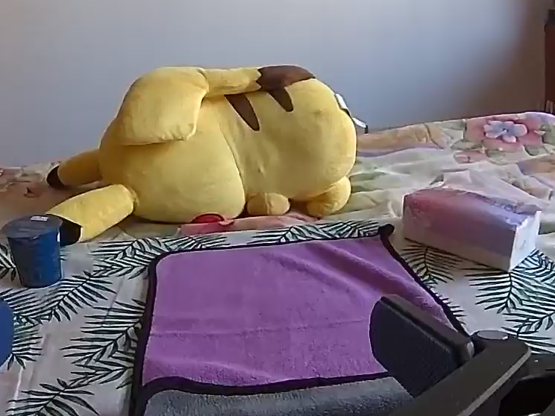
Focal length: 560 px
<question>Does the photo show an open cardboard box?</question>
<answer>No.</answer>
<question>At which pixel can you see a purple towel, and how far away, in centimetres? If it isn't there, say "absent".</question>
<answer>265,312, 50.1 centimeters</answer>
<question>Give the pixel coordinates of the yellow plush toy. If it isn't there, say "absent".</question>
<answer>228,148</answer>
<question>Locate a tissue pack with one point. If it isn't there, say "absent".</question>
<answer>471,227</answer>
